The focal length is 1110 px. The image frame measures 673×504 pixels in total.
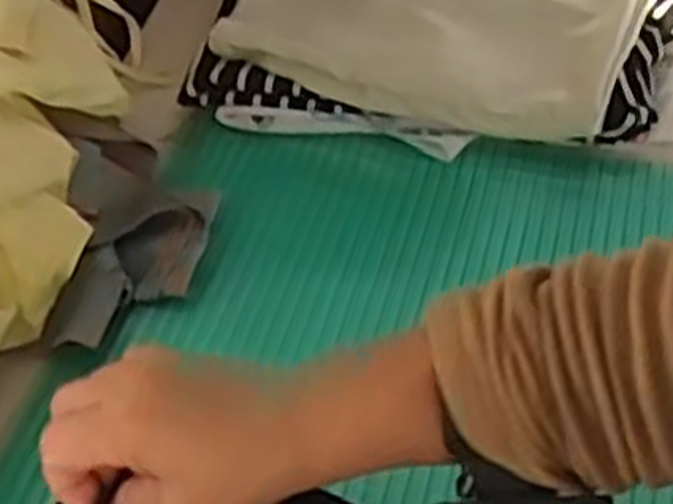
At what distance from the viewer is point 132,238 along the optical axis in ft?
2.34

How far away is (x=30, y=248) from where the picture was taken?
0.63 m

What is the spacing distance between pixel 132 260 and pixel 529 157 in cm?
27.3

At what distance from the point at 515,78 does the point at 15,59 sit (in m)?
0.33

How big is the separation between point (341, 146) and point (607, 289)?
1.297 feet

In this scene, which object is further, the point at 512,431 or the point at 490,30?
the point at 490,30

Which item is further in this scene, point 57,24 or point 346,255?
point 346,255

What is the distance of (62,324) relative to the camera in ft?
2.15

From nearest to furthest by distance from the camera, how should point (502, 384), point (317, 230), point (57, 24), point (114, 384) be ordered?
1. point (502, 384)
2. point (114, 384)
3. point (57, 24)
4. point (317, 230)

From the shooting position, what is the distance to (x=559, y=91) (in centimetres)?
72.8

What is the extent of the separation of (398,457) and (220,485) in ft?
0.23

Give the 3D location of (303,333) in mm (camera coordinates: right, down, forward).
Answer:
(-25, 62, 859)

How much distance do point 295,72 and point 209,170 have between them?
97 mm

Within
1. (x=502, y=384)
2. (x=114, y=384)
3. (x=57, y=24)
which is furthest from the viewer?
(x=57, y=24)

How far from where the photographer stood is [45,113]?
698 mm

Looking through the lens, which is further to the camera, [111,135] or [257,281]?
[257,281]

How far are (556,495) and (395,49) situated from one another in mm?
414

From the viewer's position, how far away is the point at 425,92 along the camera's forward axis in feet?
2.44

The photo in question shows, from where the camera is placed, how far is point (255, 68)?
78.6cm

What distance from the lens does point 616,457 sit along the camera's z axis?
41.5 cm

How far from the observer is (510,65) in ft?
2.49

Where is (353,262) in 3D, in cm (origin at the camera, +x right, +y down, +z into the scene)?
(1.3, 0.7, 82.1)

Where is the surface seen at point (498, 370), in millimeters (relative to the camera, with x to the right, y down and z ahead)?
(60, 43, 413)
